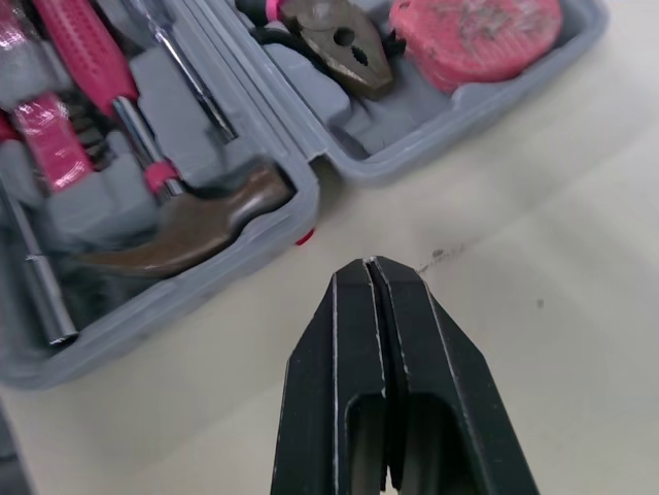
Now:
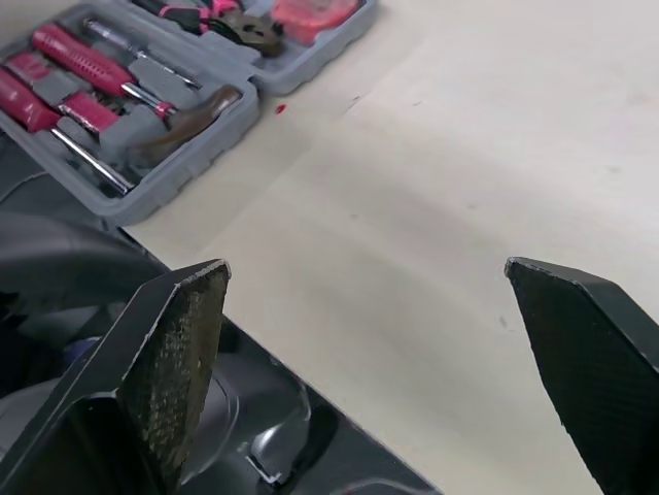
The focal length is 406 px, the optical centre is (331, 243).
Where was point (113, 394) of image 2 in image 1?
on the gripper
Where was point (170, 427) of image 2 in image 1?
on the gripper
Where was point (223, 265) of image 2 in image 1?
on the gripper
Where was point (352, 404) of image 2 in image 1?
out of view
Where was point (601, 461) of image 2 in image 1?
on the gripper
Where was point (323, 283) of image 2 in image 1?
out of view
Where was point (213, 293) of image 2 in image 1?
on the gripper
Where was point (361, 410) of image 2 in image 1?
out of view
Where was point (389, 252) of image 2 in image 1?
out of view
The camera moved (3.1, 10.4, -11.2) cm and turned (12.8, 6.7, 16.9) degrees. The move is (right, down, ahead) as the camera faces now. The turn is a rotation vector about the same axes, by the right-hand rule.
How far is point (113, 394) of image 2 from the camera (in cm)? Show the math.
Same point in image 1: it moves with the camera, so can't triangulate
Depth by eye ≈ 5.3 cm
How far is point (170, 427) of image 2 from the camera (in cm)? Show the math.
Same point in image 1: it moves with the camera, so can't triangulate
Depth by eye ≈ 6.5 cm
